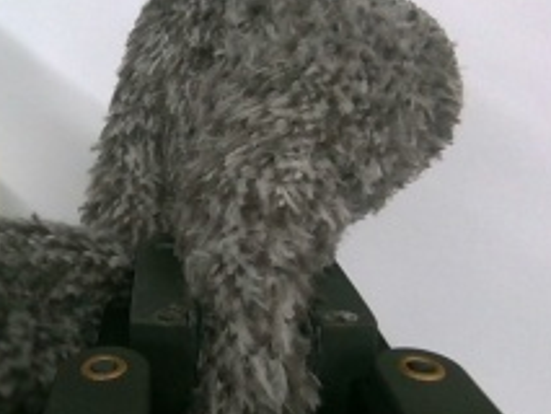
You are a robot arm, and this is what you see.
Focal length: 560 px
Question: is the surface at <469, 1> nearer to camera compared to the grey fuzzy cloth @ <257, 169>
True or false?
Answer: false

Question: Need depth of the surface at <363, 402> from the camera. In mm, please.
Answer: 73

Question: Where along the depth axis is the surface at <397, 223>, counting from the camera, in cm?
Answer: 23.0

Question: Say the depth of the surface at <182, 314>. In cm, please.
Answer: 7.9

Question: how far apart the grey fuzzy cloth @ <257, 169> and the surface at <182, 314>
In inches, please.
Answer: 1.1

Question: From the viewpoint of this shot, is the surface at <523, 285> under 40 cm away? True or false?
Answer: true

